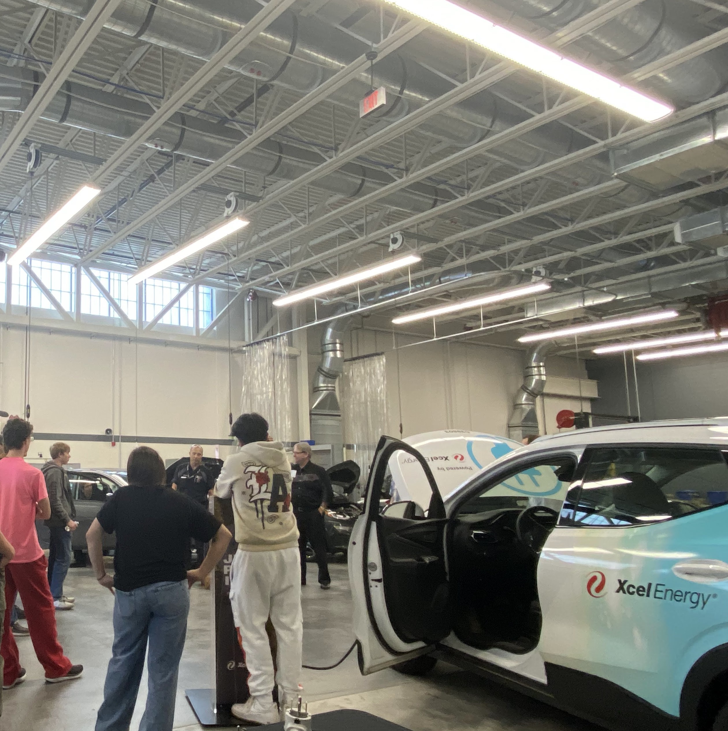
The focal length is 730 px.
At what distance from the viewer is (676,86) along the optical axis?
7016mm

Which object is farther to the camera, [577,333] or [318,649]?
[577,333]

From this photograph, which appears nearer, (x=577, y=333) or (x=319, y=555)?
(x=319, y=555)

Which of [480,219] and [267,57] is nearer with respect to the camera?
[267,57]

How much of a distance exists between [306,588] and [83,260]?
8.23 meters

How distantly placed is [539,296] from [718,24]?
8196 mm

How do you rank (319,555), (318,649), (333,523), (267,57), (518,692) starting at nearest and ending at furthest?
(518,692)
(318,649)
(267,57)
(319,555)
(333,523)

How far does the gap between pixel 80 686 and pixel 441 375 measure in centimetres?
1553

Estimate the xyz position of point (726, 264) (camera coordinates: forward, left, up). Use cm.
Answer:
(1258, -625, 173)

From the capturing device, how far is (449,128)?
26.6 ft

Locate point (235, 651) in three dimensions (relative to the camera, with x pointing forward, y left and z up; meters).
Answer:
(3.89, 0.69, -1.52)

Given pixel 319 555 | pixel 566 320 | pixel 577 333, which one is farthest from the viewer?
pixel 566 320

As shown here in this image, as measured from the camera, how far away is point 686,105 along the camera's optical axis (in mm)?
7824

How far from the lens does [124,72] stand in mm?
7891

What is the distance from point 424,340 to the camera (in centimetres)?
1731

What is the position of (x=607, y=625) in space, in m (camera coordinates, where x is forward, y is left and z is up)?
(2.99, -1.00, -1.06)

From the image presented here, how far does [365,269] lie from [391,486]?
3.54 metres

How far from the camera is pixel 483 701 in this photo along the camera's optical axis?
4086mm

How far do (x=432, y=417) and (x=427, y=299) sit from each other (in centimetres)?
323

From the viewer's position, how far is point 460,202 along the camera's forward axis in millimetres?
10016

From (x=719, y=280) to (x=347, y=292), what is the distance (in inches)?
289

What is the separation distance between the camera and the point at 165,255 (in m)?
10.2

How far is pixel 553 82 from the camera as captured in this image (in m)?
7.75
